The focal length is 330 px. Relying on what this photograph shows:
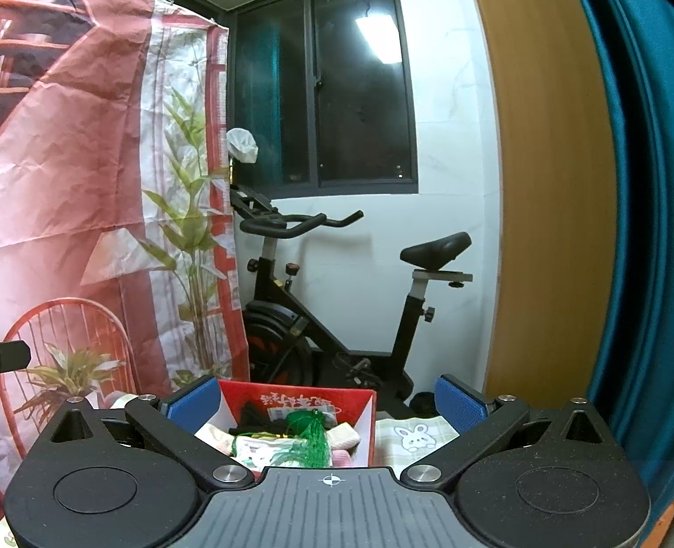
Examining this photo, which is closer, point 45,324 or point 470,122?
point 45,324

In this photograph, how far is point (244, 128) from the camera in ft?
5.73

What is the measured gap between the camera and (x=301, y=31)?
1.50m

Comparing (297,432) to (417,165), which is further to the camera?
(417,165)

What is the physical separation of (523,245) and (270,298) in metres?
0.96

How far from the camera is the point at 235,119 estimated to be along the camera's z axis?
1755 mm

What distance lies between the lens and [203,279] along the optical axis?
104.7cm

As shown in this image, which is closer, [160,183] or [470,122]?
[160,183]

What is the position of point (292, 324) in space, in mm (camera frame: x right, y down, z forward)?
(-175, 198, 1282)

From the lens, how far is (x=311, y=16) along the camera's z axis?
1431 millimetres

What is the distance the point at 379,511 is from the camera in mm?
45

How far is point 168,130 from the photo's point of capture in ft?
2.80

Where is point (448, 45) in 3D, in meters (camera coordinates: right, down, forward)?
(0.490, -1.013, 1.138)

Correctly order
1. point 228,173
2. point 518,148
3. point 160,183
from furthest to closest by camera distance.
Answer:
point 228,173, point 160,183, point 518,148

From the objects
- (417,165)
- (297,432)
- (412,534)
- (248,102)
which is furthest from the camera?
(248,102)

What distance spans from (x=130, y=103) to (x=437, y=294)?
52.33 inches

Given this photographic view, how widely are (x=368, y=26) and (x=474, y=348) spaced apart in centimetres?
166.6

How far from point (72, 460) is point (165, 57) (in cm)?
113.8

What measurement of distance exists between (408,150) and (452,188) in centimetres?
29.9

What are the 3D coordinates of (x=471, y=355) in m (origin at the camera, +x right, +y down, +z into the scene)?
(0.598, 0.351, 1.353)

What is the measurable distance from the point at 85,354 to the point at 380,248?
1.17m

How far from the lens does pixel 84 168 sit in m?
0.60

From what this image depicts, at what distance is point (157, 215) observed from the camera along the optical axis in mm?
848
